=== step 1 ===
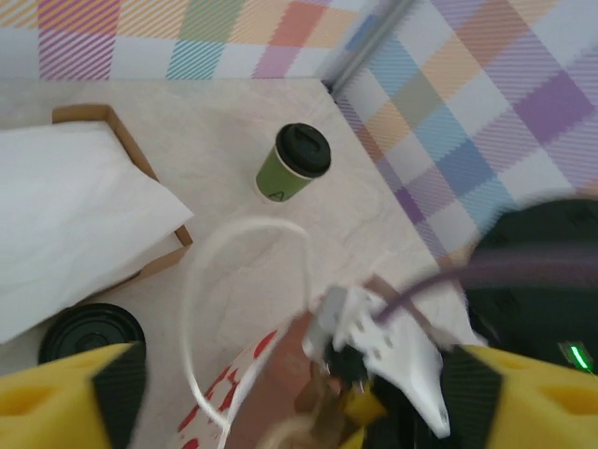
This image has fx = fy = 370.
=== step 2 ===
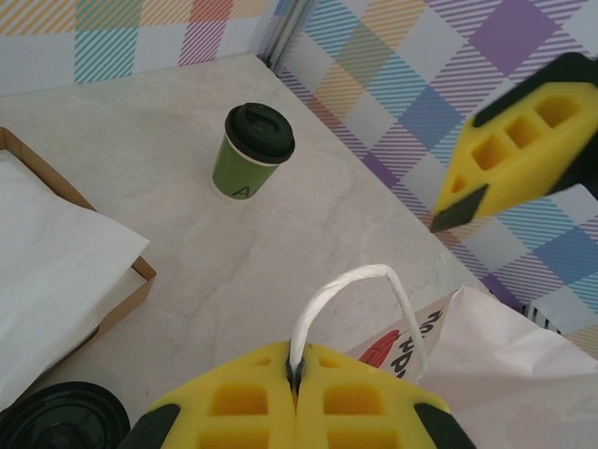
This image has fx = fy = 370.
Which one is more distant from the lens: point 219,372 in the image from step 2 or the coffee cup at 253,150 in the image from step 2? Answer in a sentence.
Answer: The coffee cup at 253,150 in the image from step 2 is farther.
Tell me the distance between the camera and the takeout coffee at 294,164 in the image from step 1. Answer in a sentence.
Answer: The depth is 49.5 centimeters.
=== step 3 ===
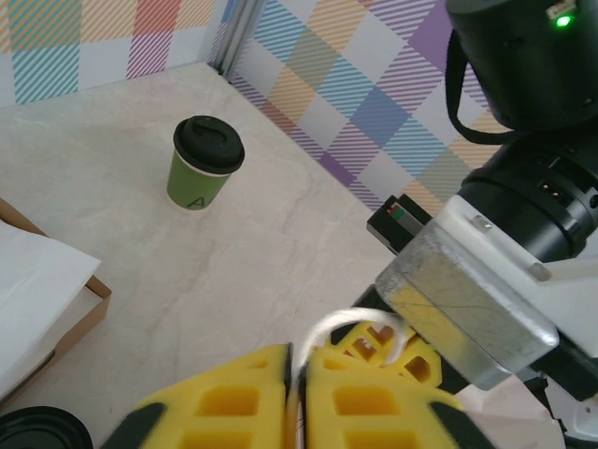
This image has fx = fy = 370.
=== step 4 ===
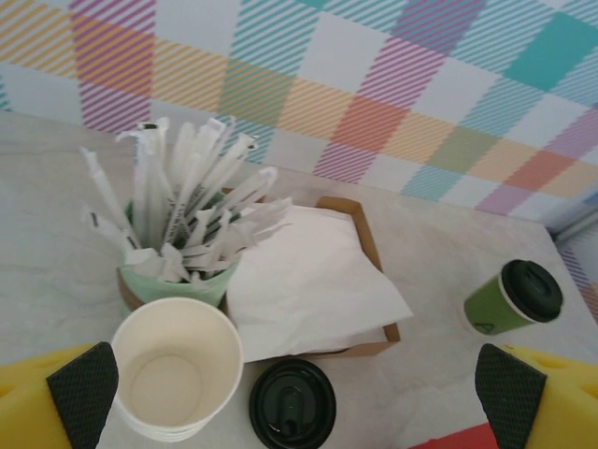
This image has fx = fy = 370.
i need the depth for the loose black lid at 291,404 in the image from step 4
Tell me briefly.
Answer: About 38.6 centimeters from the camera.
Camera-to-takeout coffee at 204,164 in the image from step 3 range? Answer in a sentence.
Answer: The camera is 42.7 centimeters from the takeout coffee at 204,164 in the image from step 3.
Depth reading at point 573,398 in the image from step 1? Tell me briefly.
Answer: Around 7.1 centimeters.
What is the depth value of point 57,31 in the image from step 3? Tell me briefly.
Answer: Depth: 45.4 centimeters.
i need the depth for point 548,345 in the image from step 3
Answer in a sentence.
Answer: The camera is 8.7 centimeters from point 548,345 in the image from step 3.
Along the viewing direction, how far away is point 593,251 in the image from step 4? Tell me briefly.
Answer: 75.9 centimeters, roughly.
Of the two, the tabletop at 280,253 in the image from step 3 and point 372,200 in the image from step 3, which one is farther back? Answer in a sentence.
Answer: I think point 372,200 in the image from step 3.
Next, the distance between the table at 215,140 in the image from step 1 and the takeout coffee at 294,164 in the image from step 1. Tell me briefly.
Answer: Estimated: 16.7 centimeters.
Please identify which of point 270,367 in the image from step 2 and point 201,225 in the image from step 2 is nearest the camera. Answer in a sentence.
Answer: That's point 270,367 in the image from step 2.
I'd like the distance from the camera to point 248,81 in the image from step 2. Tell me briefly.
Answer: Roughly 68.4 centimeters from the viewpoint.
